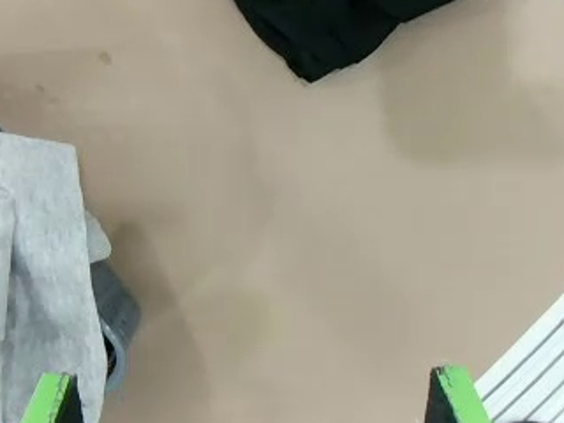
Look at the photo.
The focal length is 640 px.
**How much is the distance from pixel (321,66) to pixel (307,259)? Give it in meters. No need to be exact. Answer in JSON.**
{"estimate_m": 0.15}

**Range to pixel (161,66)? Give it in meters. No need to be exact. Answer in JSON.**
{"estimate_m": 0.49}

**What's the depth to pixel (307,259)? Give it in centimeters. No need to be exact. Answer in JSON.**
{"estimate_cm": 50}

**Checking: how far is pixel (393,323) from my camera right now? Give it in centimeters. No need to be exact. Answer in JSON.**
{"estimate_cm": 51}

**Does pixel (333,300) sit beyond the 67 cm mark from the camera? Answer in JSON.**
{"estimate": false}

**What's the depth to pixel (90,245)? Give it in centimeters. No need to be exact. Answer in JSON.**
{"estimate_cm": 39}

